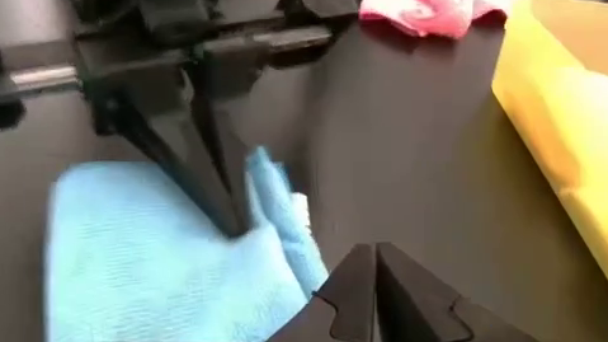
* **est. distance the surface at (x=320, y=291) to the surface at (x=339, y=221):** 0.134 m
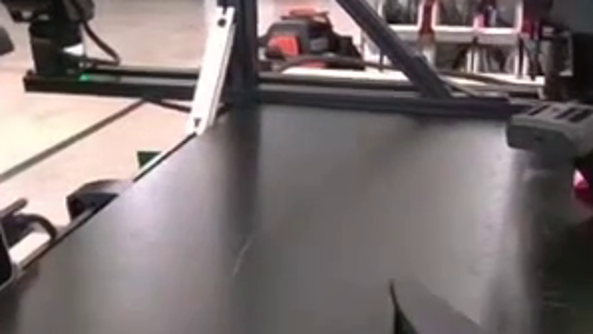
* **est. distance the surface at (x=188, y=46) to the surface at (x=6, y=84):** 1.196 m
